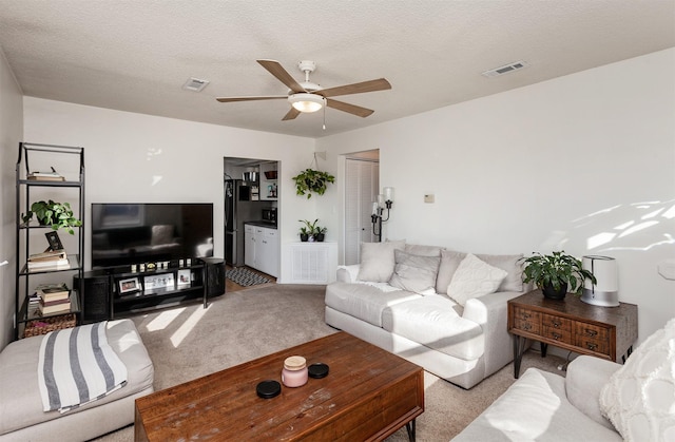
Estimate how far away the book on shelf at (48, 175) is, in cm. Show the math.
Opposite edges: (27, 176), (64, 176)
True size: about 33.4 cm
Size in pixels = 64 - 27 = 37 px
Focal length: about 340 px
Distance from the camera = focal length * true size / size in pixels = 340 * 33.4 / 37 = 306.9 cm
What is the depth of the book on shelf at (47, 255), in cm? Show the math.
Opposite edges: (29, 258), (65, 253)
True size: about 32.5 cm
Size in pixels = sqrt((65 - 29)^2 + (258 - 253)^2) = 36 px
Distance from the camera = focal length * true size / size in pixels = 340 * 32.5 / 36 = 306.9 cm
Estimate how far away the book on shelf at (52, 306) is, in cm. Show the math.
Opposite edges: (39, 310), (70, 305)
True size: about 28.1 cm
Size in pixels = sqrt((70 - 39)^2 + (310 - 305)^2) = 31 px
Distance from the camera = focal length * true size / size in pixels = 340 * 28.1 / 31 = 308.2 cm
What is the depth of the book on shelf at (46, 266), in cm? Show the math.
Opposite edges: (27, 267), (69, 263)
True size: about 36.6 cm
Size in pixels = sqrt((69 - 27)^2 + (267 - 263)^2) = 42 px
Distance from the camera = focal length * true size / size in pixels = 340 * 36.6 / 42 = 296.3 cm
